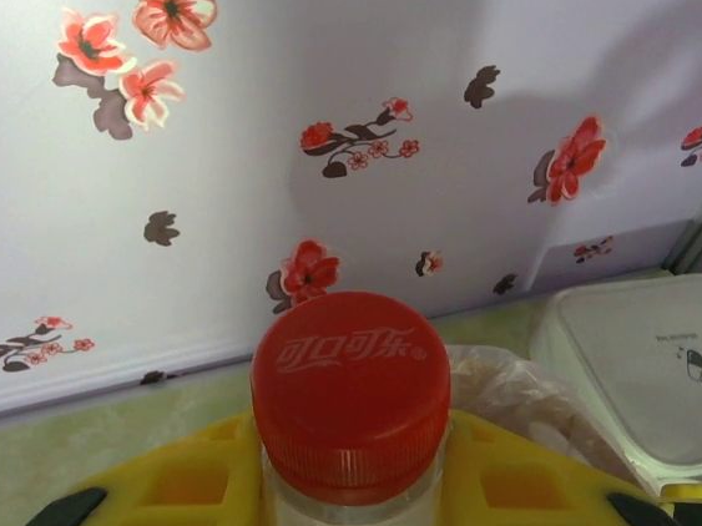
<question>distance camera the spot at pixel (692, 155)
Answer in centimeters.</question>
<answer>62.3 cm.</answer>
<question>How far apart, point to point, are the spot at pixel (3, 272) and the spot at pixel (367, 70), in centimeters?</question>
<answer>37.9 cm.</answer>
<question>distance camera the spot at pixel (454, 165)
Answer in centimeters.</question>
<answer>51.9 cm.</answer>
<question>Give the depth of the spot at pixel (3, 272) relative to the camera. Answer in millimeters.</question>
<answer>446 mm.</answer>
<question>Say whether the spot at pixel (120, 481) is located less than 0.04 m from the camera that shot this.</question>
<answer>No.</answer>
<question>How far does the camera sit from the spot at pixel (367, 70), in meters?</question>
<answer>0.418 m.</answer>
